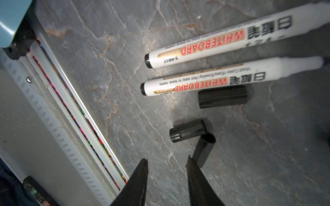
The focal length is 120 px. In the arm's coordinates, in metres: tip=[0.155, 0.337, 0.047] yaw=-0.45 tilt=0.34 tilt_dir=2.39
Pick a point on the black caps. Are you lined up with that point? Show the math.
Black caps: at (188, 130)
Spot straight below the gripper: (173, 144)
Error right in the picture ≈ 0.014 m
Error up in the picture ≈ 0.018 m
Picture right, in the arm's axes = (cos(yaw), sin(yaw)) = (cos(-0.45), sin(-0.45)) = (0.900, -0.435)
Picture up, in the arm's axes = (-sin(yaw), cos(yaw)) = (0.435, 0.900)
Move = error right × picture right + error up × picture up = 0.014 × (0.900, -0.435) + 0.018 × (0.435, 0.900) = (0.020, 0.010) m
Goal = tip + move = (0.155, 0.337) + (0.020, 0.010) = (0.175, 0.347) m
Distance to move = √(0.020² + 0.010²) = 0.022 m
Lined up (within 0.02 m)? 0.022 ≥ 0.02, so no
